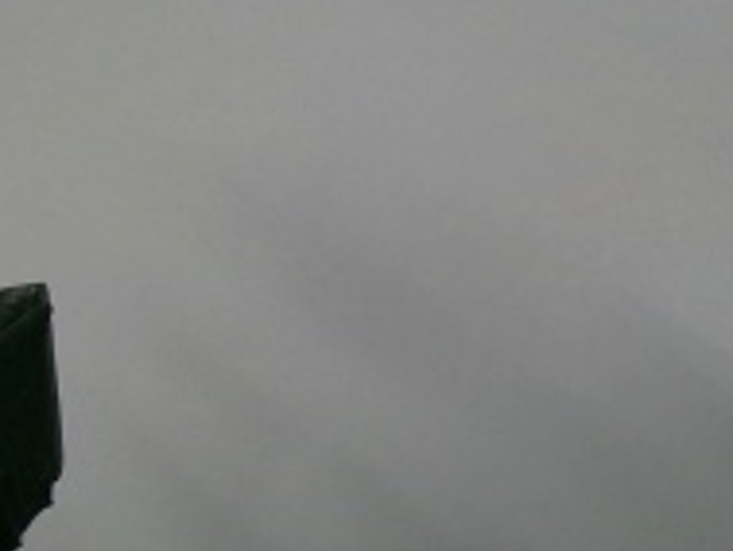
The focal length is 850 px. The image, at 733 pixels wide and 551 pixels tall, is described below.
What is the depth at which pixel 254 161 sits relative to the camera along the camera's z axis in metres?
0.193

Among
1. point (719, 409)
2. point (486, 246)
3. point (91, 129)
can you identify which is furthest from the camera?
point (91, 129)

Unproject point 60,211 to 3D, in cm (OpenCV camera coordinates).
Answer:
(-6.8, -1.4, 18.7)

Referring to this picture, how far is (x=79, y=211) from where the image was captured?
0.187 metres

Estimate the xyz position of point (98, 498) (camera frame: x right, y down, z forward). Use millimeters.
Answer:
(-46, 39, 148)

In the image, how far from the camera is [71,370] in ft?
0.536

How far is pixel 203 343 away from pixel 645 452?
8.4 centimetres

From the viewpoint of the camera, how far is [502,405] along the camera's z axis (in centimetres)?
15.3

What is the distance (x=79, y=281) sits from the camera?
0.176m

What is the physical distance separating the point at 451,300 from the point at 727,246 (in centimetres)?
5.8

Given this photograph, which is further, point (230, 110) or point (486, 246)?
point (230, 110)

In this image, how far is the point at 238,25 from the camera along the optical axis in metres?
0.222

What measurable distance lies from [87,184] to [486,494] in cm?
11.2

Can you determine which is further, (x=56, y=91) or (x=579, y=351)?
(x=56, y=91)

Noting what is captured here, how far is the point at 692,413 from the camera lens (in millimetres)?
150

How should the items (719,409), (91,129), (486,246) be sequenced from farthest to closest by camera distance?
(91,129), (486,246), (719,409)

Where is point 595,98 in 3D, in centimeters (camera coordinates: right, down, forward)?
(5.5, -4.2, 19.9)

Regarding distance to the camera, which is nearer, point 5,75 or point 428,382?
point 428,382

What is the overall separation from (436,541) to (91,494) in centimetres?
6.0

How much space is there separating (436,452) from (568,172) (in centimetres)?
7.2

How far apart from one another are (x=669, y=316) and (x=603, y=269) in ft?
0.052

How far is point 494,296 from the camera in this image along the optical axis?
0.167 metres

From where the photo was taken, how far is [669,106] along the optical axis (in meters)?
0.195
